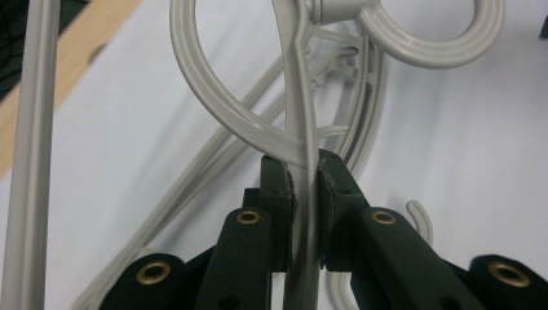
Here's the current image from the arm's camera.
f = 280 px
Depth-wise, which is further back, the spot at pixel (401, 177) or the spot at pixel (87, 27)? Use a full sentence.
Between the spot at pixel (87, 27) and the spot at pixel (401, 177), the one that lies farther from the camera is the spot at pixel (87, 27).

which one closer to camera, the spot at pixel (252, 128) or the spot at pixel (79, 169)? Use a full sentence.
Weighing the spot at pixel (252, 128) against the spot at pixel (79, 169) for camera distance, the nearer is the spot at pixel (252, 128).

Tell me how far it is between the spot at pixel (477, 198) and the spot at pixel (522, 231). Use a full sentence.
The direct distance between the spot at pixel (477, 198) and the spot at pixel (522, 231) works out to 3.9 centimeters.

Could you figure out which of the spot at pixel (105, 41) and the spot at pixel (477, 198) is farther away? Use a full sentence.
Of the spot at pixel (105, 41) and the spot at pixel (477, 198), the more remote from the camera is the spot at pixel (105, 41).

Estimate how far from the lens the spot at pixel (522, 231) is. Use a full sentence.
The estimated depth of the spot at pixel (522, 231) from the camera is 22.5 centimeters.

Between the spot at pixel (401, 177) and the spot at pixel (87, 27), what's the distance? Use a full sentence.
The distance of the spot at pixel (401, 177) from the spot at pixel (87, 27) is about 45.0 centimeters.

Estimate the true distance between the spot at pixel (252, 128) and the spot at pixel (105, 41). Use a full sentence.
The Euclidean distance from the spot at pixel (252, 128) to the spot at pixel (105, 41) measures 39.8 centimeters.

